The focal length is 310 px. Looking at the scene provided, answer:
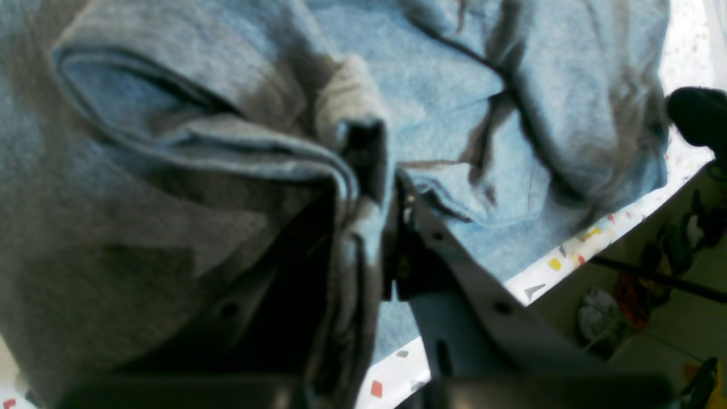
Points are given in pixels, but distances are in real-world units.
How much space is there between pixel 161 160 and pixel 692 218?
3.102 m

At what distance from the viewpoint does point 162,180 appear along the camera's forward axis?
0.110m

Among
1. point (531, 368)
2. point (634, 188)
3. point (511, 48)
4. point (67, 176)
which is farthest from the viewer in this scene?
point (634, 188)

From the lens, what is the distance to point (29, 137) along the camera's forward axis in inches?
3.88

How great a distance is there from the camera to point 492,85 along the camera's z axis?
19.3 cm

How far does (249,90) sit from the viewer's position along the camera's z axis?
10.9 cm

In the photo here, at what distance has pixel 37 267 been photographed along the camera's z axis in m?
0.098

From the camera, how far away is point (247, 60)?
10.9 centimetres

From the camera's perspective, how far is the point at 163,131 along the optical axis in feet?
0.335

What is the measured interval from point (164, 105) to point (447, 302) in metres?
0.109

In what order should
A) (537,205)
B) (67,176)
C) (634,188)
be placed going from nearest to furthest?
(67,176), (537,205), (634,188)

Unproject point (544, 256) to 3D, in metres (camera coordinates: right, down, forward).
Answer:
(0.150, 0.042, 0.263)

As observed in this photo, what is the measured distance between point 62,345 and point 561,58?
0.276m

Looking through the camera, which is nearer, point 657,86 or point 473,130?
point 473,130

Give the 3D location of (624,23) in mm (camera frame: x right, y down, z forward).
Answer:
(206, -149, 245)

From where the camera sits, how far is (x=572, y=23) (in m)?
0.187

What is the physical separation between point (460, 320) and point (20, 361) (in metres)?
0.150

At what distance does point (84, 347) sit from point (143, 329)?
17 mm

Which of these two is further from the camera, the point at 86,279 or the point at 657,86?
the point at 657,86

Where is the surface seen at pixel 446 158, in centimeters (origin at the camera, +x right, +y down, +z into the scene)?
(4.9, -3.2, 19.8)

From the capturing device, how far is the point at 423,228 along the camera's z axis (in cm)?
8.8

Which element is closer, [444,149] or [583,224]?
[444,149]

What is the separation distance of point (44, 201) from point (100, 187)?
1.6cm
